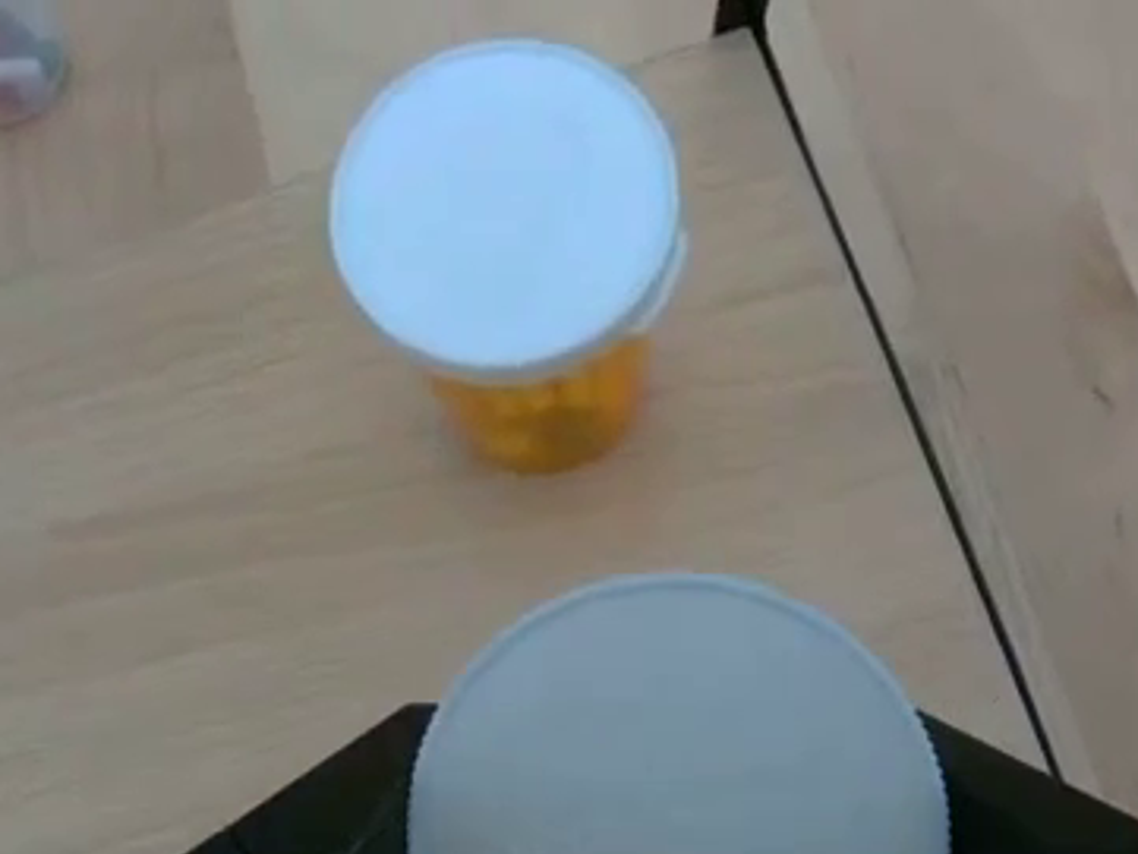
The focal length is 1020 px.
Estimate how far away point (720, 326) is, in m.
0.19
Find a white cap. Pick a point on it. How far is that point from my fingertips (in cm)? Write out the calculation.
Where the fingertips would meet: pixel (647, 742), depth: about 10.9 cm
White cap: pixel (502, 181), depth: about 13.0 cm
Ahead = object depth - fingertip depth = 13.0 - 10.9 = 2.1 cm
Right of the fingertips: about -1.6 cm
Down from the fingertips: about -6.8 cm
Straight-line distance = sqrt(ahead^2 + right^2 + down^2) = sqrt(2.1^2 + (-1.6)^2 + (-6.8)^2) = 7.3 cm
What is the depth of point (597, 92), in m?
0.13
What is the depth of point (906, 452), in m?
0.19
